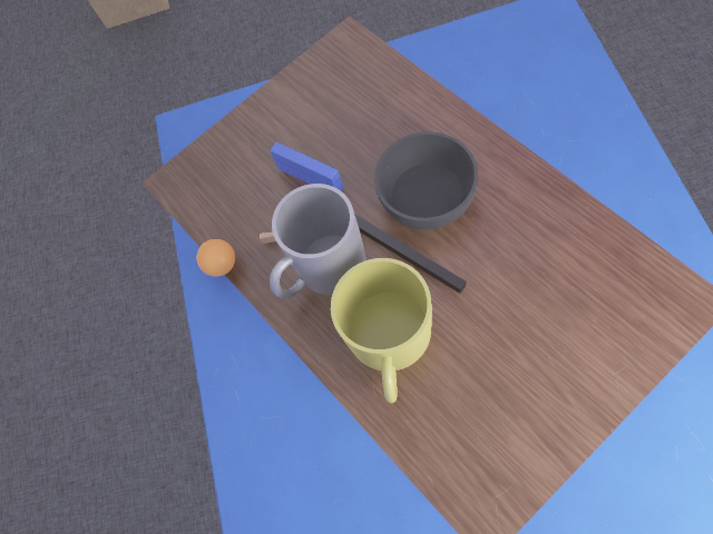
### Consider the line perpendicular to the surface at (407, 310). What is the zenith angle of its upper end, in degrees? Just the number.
0

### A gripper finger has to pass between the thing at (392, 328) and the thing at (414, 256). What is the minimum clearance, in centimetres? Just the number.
3.1

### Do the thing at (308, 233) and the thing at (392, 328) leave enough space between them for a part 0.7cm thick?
yes

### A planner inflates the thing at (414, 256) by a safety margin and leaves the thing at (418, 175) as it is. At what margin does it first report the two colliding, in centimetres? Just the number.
1.8

